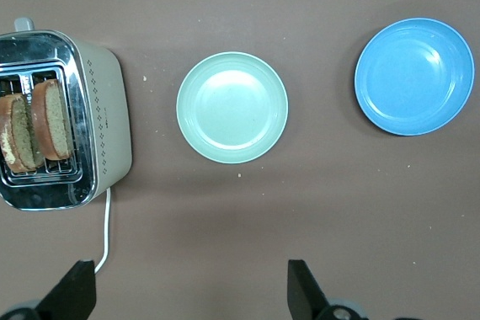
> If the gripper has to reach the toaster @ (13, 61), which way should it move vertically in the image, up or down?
up
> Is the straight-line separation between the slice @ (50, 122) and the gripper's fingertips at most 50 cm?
yes
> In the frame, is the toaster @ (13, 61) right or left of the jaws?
left
